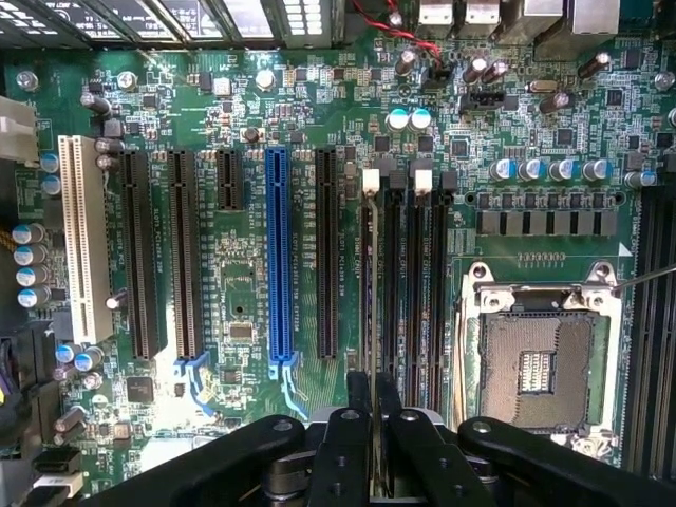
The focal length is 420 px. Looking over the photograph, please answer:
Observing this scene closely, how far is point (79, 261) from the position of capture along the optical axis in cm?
17.1

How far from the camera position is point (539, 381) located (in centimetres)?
19.1

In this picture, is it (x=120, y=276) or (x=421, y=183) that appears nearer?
(x=421, y=183)

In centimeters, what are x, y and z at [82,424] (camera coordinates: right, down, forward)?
(-11.9, 7.7, 19.2)

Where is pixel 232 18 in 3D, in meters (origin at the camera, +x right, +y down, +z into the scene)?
(-0.038, -0.088, 0.151)

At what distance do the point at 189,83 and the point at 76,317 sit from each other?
109 mm

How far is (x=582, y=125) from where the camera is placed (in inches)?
7.04

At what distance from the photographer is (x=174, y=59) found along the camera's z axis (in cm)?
17.5

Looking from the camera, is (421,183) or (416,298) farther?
(416,298)

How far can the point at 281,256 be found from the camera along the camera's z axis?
0.178 m

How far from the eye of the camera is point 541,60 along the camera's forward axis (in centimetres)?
17.5

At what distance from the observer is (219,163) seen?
0.170 meters

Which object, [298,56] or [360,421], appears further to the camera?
[298,56]

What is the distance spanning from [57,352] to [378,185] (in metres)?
0.156

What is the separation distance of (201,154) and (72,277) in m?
0.073

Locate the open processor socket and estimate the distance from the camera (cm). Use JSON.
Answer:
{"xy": [539, 363], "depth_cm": 19.0}

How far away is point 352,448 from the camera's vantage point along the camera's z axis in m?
0.090

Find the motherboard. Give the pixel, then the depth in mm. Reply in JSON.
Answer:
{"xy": [243, 318], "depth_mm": 188}

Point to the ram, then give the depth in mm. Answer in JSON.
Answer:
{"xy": [365, 306], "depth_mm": 186}

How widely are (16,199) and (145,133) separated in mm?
65

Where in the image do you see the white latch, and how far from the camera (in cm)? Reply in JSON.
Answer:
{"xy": [371, 180], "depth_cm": 16.3}
